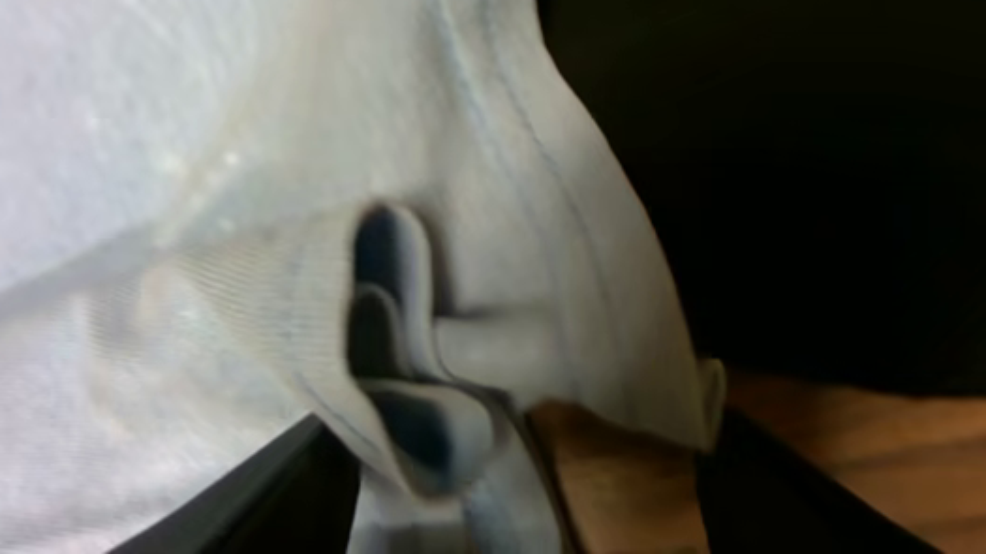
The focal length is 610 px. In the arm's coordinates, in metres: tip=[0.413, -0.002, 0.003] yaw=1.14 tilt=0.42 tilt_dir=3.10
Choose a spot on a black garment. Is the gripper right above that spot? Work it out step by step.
Black garment: pixel (842, 44)
Spot straight below the gripper: (531, 420)
Offset right in the image ≈ 0.046 m
Offset up in the image ≈ 0.061 m
Image right, in the arm's axes = (cos(yaw), sin(yaw)) = (cos(1.14), sin(1.14)) = (0.418, 0.909)
Image up, in the arm's axes = (-sin(yaw), cos(yaw)) = (-0.909, 0.418)
Move = offset right * image right + offset up * image up = 0.046 * (0.418, 0.909) + 0.061 * (-0.909, 0.418) = (-0.036, 0.067) m
Goal = tip + move = (0.413, -0.002) + (-0.036, 0.067) = (0.377, 0.065) m
Length of the move = sqrt((-0.036)^2 + 0.067^2) = 0.076 m
Lined up (within 0.02 m)? 0.076 >= 0.02, so no
